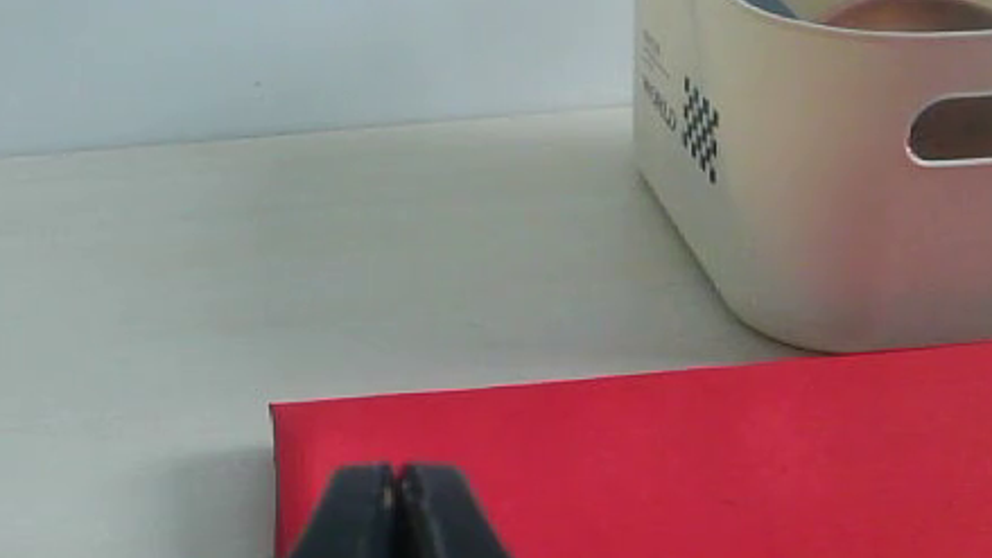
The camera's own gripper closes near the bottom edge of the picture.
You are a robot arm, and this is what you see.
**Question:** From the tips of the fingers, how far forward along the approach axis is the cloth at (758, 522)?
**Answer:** 21 centimetres

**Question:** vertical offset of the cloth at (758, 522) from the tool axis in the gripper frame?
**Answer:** 14 centimetres down

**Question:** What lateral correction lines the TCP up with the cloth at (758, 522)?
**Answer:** 12 centimetres to the right

